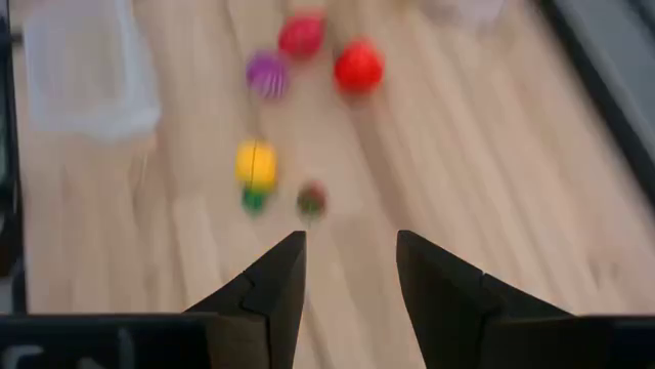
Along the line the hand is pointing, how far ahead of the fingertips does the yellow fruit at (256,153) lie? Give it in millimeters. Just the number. 267
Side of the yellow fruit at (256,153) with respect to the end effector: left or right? left
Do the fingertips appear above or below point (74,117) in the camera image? below
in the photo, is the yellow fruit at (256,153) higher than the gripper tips yes
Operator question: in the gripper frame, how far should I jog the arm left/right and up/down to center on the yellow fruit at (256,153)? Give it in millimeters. 88 to the left, then 40 down
